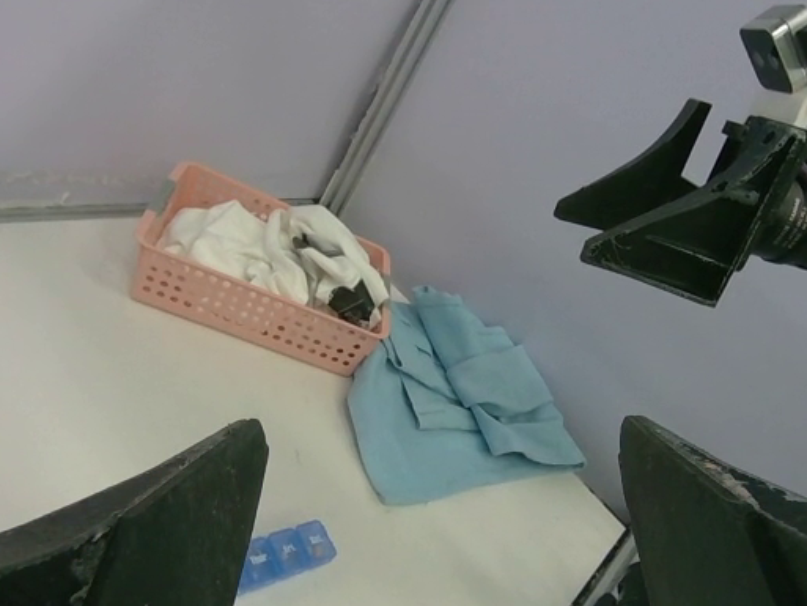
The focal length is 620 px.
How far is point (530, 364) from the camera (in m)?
0.932
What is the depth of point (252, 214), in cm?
78.9
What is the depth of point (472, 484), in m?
0.746
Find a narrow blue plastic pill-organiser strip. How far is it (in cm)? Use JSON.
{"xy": [283, 553], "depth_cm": 52.9}
